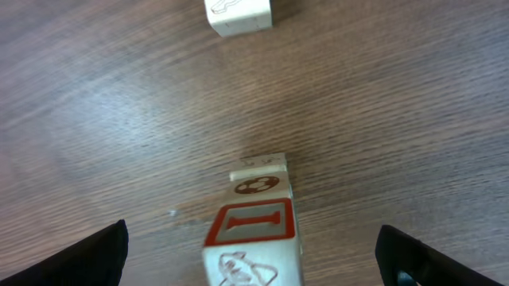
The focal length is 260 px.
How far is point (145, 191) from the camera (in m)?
0.18
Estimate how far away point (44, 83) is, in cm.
17.4
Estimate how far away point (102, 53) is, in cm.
16.5
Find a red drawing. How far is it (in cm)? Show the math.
Position in the image: (244, 273)
Endpoints: (219, 268), (276, 268)
Apparent span = 276 − 219 = 57 px
True span ≈ 1.7 cm
Distance from the camera = focal length × true span ÷ apparent span = 260 × 1.7 ÷ 57 = 7.8 cm
